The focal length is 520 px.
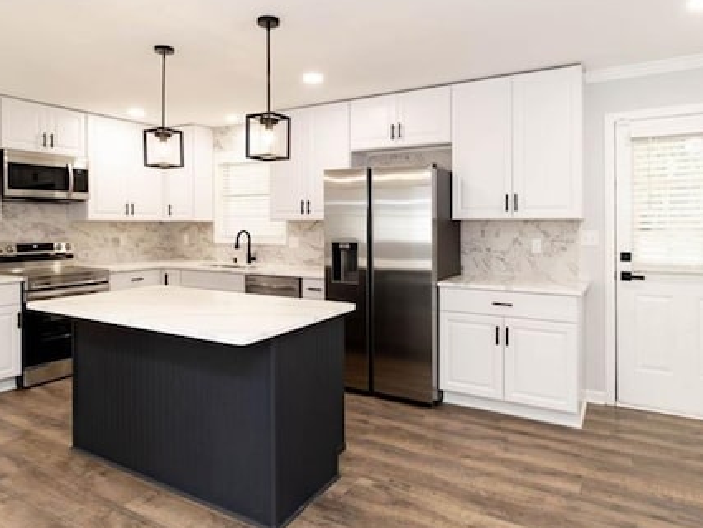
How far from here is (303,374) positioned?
251 centimetres

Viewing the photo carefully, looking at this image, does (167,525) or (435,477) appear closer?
(167,525)

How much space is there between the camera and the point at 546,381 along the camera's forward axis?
3588 mm

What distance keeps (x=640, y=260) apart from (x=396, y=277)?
5.72ft

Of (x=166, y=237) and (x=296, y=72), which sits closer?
(x=296, y=72)

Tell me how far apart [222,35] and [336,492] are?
2.59 m

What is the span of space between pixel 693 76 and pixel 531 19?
1.53 metres

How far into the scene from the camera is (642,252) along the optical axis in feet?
12.5

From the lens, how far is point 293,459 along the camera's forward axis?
2.43 metres

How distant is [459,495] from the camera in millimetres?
2640

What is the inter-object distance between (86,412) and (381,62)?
2.88 meters

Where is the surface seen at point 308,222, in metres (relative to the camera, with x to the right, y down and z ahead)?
(-0.45, -0.43, 5.29)

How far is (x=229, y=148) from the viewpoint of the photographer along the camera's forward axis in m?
5.59

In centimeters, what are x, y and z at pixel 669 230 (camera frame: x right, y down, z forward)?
(221, -24, 370)

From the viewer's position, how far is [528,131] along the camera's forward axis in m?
3.77

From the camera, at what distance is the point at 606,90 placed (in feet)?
12.5

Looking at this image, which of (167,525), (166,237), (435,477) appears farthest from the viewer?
(166,237)

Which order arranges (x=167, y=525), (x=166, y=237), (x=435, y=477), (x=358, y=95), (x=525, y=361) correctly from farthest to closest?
(x=166, y=237), (x=358, y=95), (x=525, y=361), (x=435, y=477), (x=167, y=525)

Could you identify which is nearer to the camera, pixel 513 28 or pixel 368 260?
pixel 513 28

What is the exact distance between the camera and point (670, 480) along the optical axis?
2830mm

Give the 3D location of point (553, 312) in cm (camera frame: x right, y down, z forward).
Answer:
(134, 31, 355)

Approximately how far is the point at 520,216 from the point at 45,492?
339 cm

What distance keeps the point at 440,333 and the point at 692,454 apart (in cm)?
163
